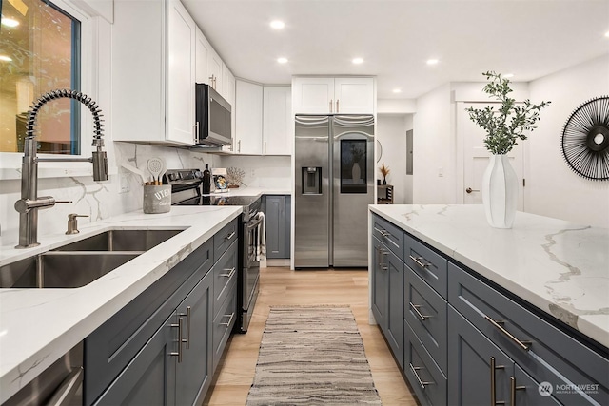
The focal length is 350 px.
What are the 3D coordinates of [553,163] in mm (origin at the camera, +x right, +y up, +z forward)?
(3055, 491, 4355)

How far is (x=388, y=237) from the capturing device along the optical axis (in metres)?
2.15

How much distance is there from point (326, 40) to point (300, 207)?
6.28 feet

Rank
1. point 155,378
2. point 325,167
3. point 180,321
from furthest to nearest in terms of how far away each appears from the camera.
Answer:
point 325,167, point 180,321, point 155,378

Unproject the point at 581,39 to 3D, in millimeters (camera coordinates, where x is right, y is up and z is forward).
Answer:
(2560, 1510, 3273)

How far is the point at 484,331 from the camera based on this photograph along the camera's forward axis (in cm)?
102

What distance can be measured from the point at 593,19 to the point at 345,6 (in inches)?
81.2

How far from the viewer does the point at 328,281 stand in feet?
12.8

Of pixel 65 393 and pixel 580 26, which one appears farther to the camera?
pixel 580 26

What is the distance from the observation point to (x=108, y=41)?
6.75ft

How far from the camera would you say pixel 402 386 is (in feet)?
6.33

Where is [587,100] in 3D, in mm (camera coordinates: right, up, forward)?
(3069, 1114, 3846)

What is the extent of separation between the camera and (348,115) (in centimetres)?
431

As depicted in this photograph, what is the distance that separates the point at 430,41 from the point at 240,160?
2835mm

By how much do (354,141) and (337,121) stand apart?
319 mm

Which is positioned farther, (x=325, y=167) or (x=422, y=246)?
(x=325, y=167)

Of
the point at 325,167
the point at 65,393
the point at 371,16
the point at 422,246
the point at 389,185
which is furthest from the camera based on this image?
the point at 389,185

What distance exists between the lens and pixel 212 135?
292 cm

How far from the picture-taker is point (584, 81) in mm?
3887

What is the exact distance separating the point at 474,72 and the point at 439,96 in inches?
28.1

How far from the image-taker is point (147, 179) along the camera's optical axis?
8.41ft

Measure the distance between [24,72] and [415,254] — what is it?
1.85m

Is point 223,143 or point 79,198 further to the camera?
point 223,143
